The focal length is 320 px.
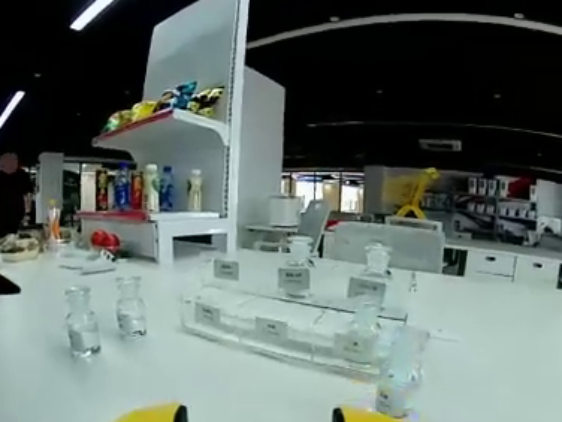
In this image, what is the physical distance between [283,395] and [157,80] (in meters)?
1.706

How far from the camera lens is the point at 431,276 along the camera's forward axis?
972mm

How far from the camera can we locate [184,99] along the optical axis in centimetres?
112.8

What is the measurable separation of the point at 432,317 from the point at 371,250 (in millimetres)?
277

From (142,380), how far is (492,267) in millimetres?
2390

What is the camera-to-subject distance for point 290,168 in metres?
5.932

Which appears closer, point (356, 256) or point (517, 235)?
point (356, 256)

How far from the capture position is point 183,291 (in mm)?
681

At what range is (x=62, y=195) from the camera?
608.5cm

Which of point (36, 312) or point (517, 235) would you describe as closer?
point (36, 312)

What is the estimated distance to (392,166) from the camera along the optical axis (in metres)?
5.739

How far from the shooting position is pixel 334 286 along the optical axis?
424 millimetres

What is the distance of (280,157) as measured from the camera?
3864 millimetres

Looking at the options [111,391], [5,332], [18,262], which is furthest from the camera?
[18,262]

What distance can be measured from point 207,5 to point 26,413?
1759 millimetres

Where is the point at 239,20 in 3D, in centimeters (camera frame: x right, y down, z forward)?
(-17.5, -90.6, 127.6)

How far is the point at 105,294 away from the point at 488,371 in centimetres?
74.4

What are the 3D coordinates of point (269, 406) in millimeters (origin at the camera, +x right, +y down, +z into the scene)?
(-9, 196, 274)

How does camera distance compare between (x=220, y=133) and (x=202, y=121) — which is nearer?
(x=202, y=121)

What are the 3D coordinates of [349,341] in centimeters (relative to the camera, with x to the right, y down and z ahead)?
(8.4, 15.6, 35.1)

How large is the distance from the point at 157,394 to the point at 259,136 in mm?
3381

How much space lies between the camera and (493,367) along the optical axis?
332mm

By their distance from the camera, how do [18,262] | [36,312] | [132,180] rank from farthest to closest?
[132,180], [18,262], [36,312]
